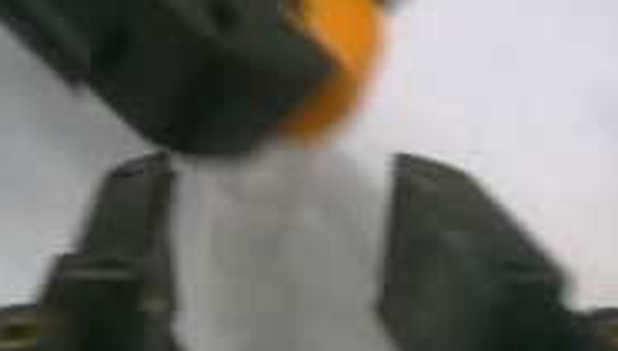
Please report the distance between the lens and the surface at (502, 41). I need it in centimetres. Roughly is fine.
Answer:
In this image, the depth of the surface at (502, 41) is roughly 28 centimetres.
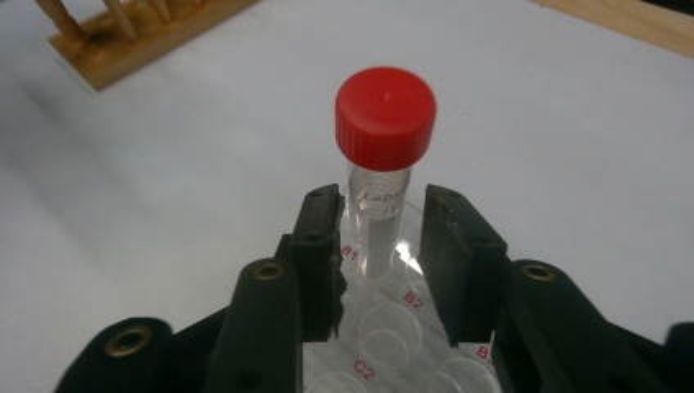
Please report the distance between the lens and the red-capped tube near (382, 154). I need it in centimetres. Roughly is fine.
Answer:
In this image, the depth of the red-capped tube near (382, 154) is roughly 7 centimetres.
